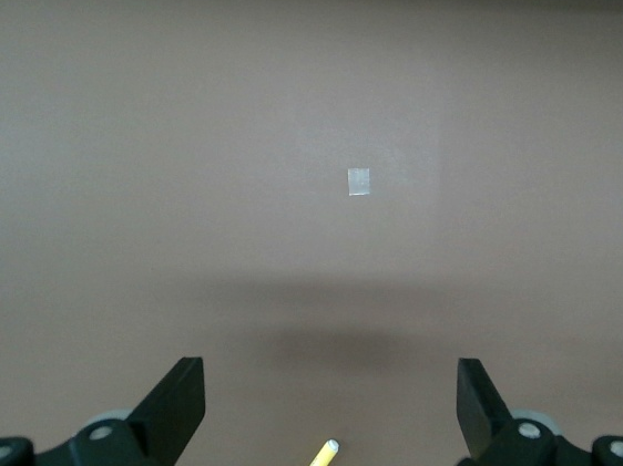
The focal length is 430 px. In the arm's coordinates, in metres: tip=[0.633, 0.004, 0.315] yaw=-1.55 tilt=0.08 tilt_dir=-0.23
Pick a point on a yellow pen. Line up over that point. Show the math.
Yellow pen: pixel (330, 449)
Where the gripper would land: (344, 257)
Gap right in the picture: about -0.019 m
Gap up in the picture: about -0.212 m
Picture right, in the arm's axes = (cos(yaw), sin(yaw)) = (cos(-1.55), sin(-1.55)) = (0.021, -1.000)
Picture up, in the arm's axes = (-sin(yaw), cos(yaw)) = (1.000, 0.021)
Move = gap right * picture right + gap up * picture up = -0.019 * (0.021, -1.000) + (-0.212) * (1.000, 0.021) = (-0.212, 0.015) m
Goal = tip + move = (0.633, 0.004) + (-0.212, 0.015) = (0.421, 0.019) m
Distance to move = sqrt((-0.212)^2 + 0.015^2) = 0.213 m
Already lined up (within 0.02 m)? 0.213 >= 0.02, so no
